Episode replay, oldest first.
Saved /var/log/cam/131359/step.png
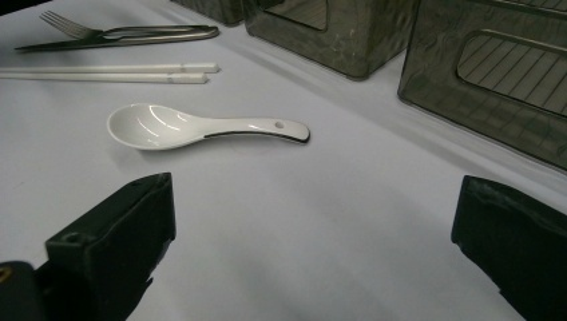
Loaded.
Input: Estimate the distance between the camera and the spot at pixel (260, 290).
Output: 5.3 inches
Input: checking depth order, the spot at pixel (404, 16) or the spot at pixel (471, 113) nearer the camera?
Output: the spot at pixel (471, 113)
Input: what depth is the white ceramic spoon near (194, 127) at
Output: 8.1 inches
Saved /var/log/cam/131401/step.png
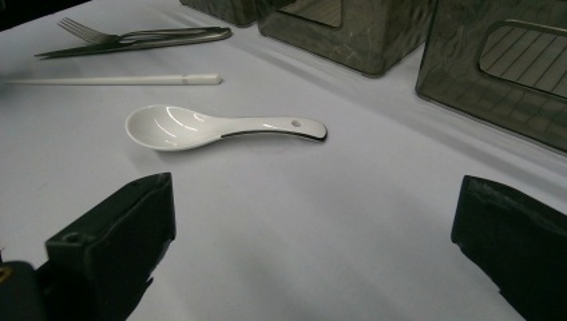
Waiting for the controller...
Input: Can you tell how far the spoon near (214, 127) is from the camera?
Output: 8.0 inches
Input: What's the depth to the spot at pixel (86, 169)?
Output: 8.2 inches
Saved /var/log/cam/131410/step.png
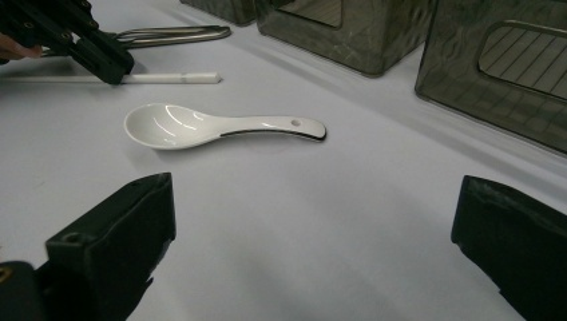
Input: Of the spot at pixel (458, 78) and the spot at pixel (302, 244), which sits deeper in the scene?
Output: the spot at pixel (458, 78)
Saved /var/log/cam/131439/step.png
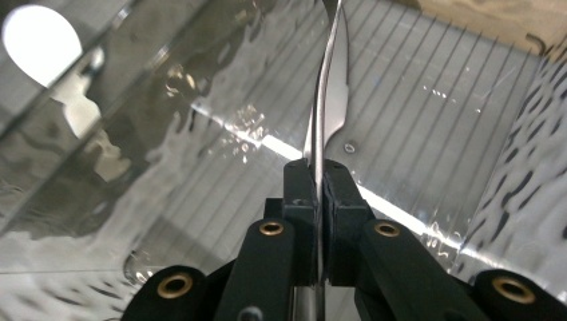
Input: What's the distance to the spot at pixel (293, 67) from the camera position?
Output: 7.7 inches
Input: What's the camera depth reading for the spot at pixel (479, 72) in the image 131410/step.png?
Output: 6.6 inches
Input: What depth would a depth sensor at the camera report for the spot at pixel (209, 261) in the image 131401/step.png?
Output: 5.8 inches
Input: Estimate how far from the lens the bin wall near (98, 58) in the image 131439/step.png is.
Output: 8.2 inches
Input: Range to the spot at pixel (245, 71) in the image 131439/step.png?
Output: 7.4 inches
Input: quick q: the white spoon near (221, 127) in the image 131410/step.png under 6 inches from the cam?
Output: nope
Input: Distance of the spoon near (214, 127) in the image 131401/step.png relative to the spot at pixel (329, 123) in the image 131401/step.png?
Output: 3.1 inches
